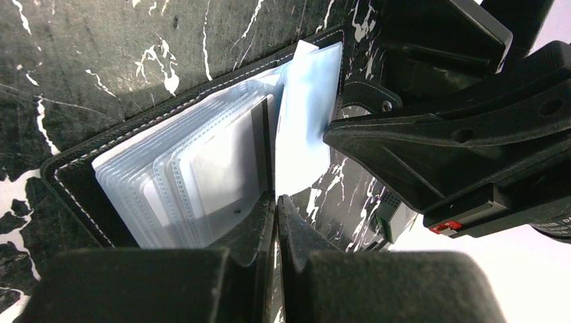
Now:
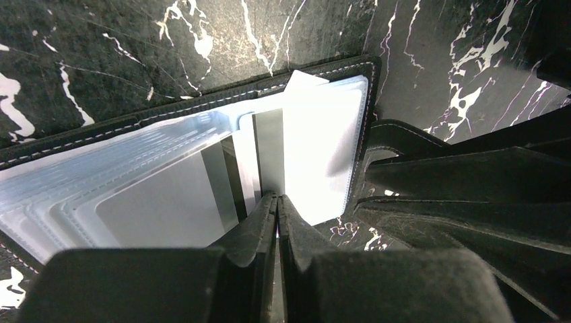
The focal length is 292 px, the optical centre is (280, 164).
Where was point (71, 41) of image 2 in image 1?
[54, 75]
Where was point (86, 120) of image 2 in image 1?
[55, 154]
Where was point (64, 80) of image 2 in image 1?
[40, 113]
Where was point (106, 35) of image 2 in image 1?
[88, 71]
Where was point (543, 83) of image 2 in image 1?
hidden
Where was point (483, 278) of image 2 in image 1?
on the gripper
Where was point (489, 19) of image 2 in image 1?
[361, 68]
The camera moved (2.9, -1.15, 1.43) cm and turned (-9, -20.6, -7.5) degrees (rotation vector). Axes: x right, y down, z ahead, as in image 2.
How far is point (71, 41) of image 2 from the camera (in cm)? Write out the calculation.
Same point in image 1: (54, 75)
Lens distortion: small
With the camera's turn undone = (54, 75) rotated by (9, 20.6, 7.5) degrees = (195, 23)
Shift in x = 195 − 71 = 124 px
Pixels from centre = 195 − 280 = -85 px
Depth = (focal length × move right − pixels from centre × move ahead) / shift = (292 × 2.9 − (-85) × 1.43) / 124 = (846.8 − (-121.55)) / 124 = 968.35 / 124 = 7.8 cm
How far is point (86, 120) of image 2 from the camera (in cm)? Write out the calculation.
Same point in image 1: (55, 154)
Lens distortion: small
With the camera's turn undone = (55, 154) rotated by (9, 20.6, 7.5) degrees = (193, 94)
Shift in x = 193 − 86 = 107 px
Pixels from centre = 193 − 280 = -87 px
Depth = (focal length × move right − pixels from centre × move ahead) / shift = (292 × 2.9 − (-87) × 1.43) / 107 = (846.8 − (-124.41)) / 107 = 971.21 / 107 = 9.1 cm
